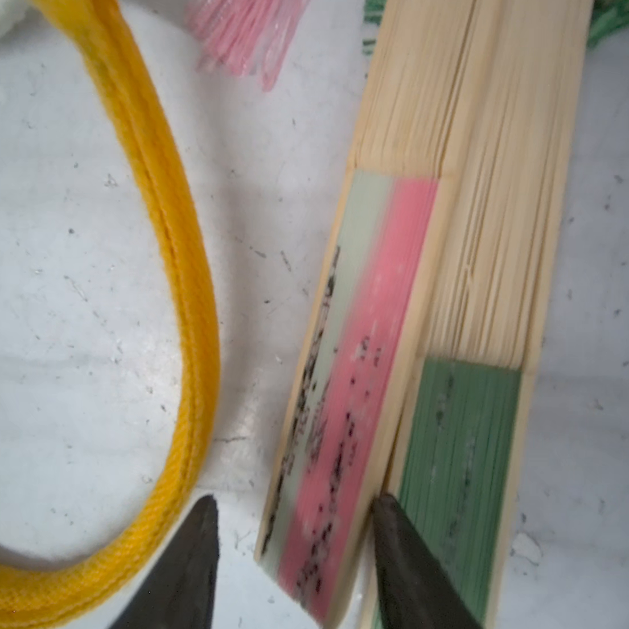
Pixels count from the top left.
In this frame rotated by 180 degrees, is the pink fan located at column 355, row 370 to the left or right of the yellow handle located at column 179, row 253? Left
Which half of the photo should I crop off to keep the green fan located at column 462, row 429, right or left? Left
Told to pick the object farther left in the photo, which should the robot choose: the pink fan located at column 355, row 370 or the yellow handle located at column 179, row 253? The yellow handle
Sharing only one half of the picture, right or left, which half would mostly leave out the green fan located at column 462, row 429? Left
